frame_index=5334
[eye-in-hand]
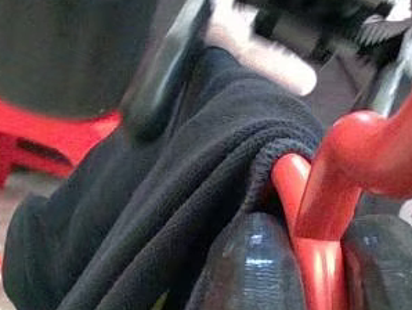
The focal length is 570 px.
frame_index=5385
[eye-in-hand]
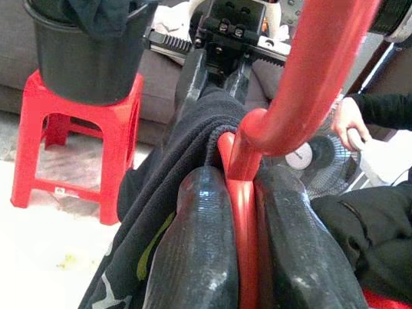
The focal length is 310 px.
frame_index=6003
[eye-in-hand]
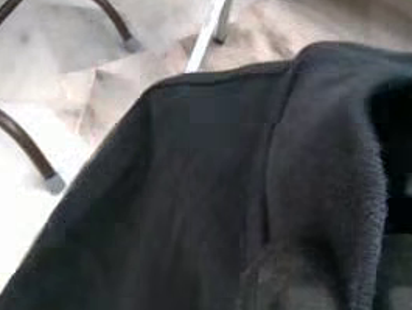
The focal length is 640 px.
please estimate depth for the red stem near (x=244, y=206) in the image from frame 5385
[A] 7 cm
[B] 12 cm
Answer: A
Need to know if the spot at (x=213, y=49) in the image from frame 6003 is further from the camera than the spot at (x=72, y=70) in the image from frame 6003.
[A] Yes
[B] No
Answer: A
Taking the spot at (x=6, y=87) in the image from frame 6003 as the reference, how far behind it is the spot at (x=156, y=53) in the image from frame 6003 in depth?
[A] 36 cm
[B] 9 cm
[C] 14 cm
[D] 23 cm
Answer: D
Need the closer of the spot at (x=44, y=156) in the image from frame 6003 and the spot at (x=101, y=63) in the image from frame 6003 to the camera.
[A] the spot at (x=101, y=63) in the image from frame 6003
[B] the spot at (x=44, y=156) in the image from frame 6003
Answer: B
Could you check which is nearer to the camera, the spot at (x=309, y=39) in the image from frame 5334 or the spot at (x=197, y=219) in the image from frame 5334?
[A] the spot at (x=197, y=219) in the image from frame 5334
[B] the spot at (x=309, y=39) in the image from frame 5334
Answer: A
